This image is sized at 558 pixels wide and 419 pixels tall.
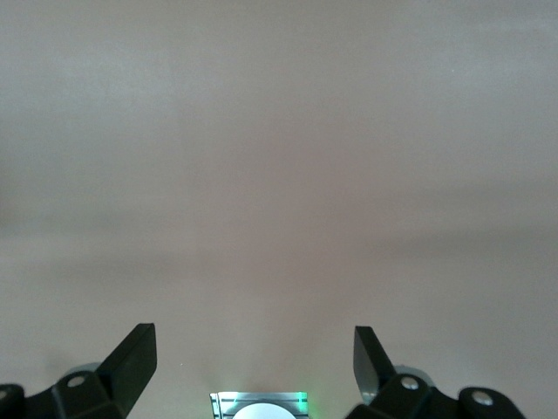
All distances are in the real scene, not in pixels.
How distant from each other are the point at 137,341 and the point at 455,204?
54.0 centimetres

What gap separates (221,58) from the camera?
0.508 meters

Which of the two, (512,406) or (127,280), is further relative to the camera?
(127,280)

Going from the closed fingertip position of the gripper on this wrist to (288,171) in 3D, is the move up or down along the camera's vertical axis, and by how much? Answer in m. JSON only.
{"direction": "up", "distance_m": 0.123}

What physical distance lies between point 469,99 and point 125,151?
54.6cm

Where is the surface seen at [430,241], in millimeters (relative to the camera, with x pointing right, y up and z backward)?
(250, -51, -565)

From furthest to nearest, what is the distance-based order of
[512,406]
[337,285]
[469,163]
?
[337,285]
[469,163]
[512,406]

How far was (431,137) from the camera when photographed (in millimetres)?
521

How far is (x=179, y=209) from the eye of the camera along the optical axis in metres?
0.575

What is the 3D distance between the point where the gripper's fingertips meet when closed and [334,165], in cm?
41.1

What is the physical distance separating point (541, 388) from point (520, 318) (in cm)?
15.9

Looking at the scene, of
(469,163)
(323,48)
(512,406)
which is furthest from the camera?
(469,163)

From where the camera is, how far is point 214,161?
549 millimetres

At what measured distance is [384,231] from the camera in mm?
565

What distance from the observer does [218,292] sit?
0.613 m

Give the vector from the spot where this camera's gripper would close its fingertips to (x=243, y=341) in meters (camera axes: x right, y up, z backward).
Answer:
(-0.060, -0.188, -0.474)

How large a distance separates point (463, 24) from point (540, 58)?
0.123 meters

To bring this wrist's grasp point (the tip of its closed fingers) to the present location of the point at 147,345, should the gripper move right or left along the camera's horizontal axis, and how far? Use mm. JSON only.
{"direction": "left", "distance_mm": 45}

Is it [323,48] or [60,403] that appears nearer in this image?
[60,403]

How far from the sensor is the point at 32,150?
56.2 cm

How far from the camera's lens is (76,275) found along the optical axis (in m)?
0.620

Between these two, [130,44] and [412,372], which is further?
[412,372]

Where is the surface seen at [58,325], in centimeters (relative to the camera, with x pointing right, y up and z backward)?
(-43.2, -22.2, -65.0)

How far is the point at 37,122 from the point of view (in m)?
0.549

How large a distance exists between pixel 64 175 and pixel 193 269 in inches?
10.69

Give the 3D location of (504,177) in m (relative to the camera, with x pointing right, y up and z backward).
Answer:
(0.354, 0.053, -0.530)

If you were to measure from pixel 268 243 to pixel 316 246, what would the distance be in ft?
0.275
